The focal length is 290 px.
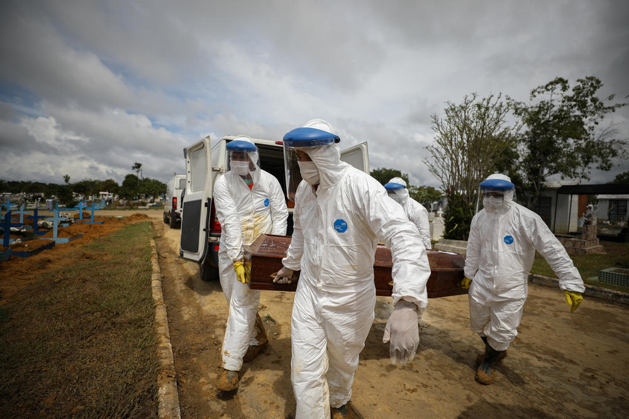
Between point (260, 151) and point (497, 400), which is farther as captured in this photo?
point (260, 151)

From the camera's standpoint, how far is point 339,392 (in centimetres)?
192

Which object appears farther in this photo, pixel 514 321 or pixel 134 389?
pixel 514 321

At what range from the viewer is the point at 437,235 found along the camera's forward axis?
427 inches

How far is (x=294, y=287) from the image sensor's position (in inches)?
99.0

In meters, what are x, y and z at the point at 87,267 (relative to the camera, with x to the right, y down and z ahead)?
(-4.38, 1.11, 5.52)

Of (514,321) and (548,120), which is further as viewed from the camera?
(548,120)

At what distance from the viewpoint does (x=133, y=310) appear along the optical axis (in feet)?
11.7

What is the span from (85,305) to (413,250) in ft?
13.9

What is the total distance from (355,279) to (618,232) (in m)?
19.0

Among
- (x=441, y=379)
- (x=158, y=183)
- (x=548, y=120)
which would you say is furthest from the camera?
(x=158, y=183)

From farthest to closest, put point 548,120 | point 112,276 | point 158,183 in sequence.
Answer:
point 158,183, point 548,120, point 112,276

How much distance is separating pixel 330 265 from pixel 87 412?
199 cm

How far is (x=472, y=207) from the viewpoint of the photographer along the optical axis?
8.59 meters

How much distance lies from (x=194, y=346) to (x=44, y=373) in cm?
118

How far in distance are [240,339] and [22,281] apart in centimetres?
486

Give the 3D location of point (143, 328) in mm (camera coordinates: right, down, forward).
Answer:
(-1891, 1313, 3162)

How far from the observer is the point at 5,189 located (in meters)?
31.8

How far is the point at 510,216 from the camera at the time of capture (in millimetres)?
2871

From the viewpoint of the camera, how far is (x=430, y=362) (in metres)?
2.97

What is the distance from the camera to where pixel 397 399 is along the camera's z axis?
2.36 metres

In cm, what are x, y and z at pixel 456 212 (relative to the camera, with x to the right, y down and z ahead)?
(419, 8, 841)

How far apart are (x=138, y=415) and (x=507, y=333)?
316 cm
